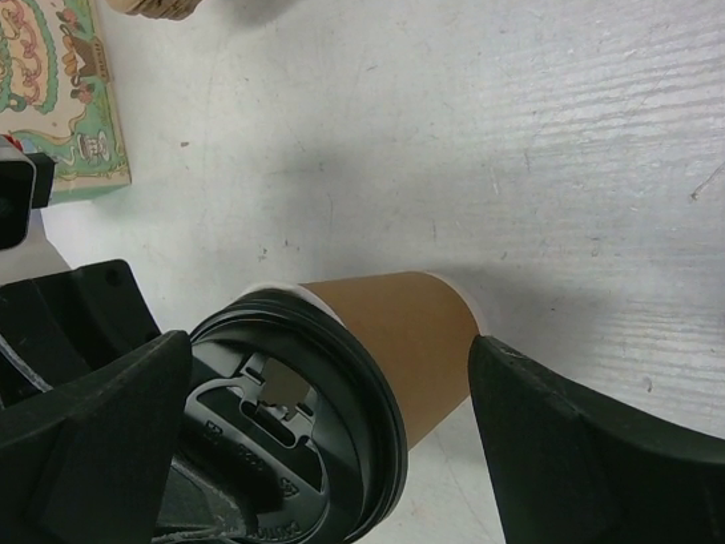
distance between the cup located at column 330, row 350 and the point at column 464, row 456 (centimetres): 13.5
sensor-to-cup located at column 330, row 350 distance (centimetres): 15.5
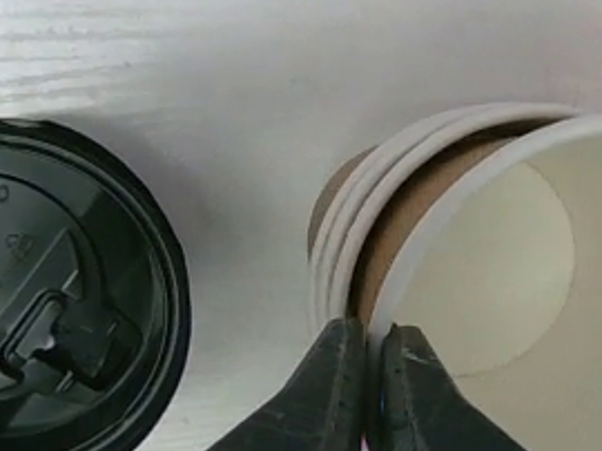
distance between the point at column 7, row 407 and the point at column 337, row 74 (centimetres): 14.0
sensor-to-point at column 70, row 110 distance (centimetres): 27.8
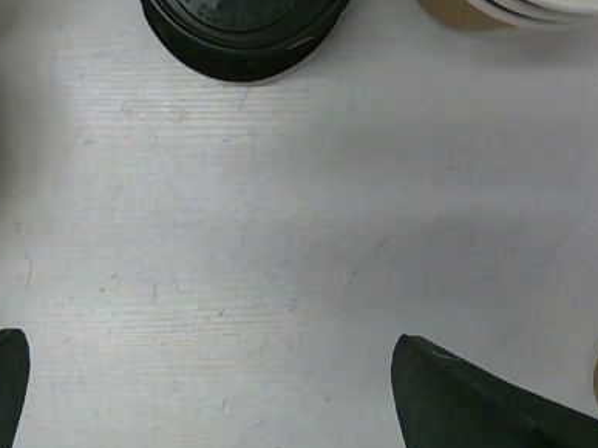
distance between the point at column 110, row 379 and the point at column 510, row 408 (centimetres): 26.1
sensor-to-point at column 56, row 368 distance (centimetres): 31.3
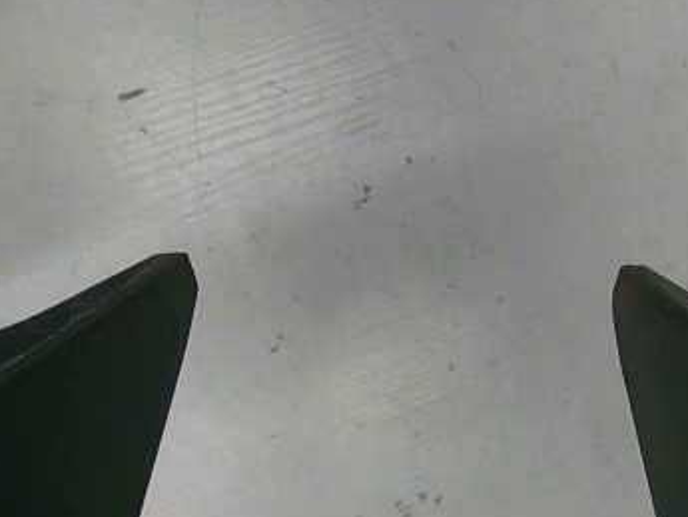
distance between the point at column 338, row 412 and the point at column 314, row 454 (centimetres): 2.3
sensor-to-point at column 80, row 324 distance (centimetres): 11.2
